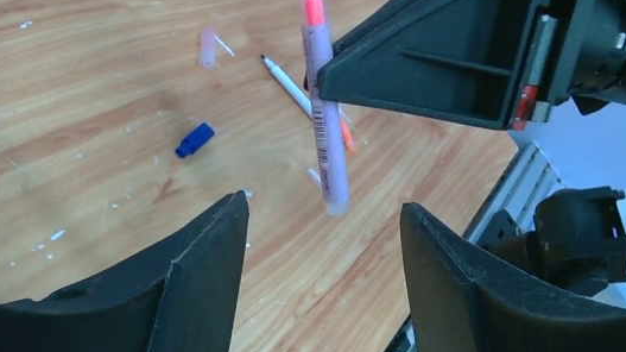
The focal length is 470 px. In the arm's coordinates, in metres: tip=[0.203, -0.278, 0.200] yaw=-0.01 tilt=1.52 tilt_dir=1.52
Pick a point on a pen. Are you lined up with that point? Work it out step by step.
Pen: at (323, 105)
Spot straight below the gripper: (138, 331)
Offset right in the image ≈ 0.001 m
Offset up in the image ≈ 0.046 m
Image right, in the arm's axes = (cos(yaw), sin(yaw)) = (cos(-0.01), sin(-0.01)) = (1.000, -0.010)
Image up, in the arm's axes = (-sin(yaw), cos(yaw)) = (0.010, 1.000)
Move = offset right × image right + offset up × image up = 0.001 × (1.000, -0.010) + 0.046 × (0.010, 1.000) = (0.001, 0.046) m
New position = tip + move = (0.203, -0.278) + (0.001, 0.046) = (0.204, -0.232) m
Distance to move = √(0.001² + 0.046²) = 0.046 m
Lined up (within 0.02 m)? 0.046 ≥ 0.02, so no
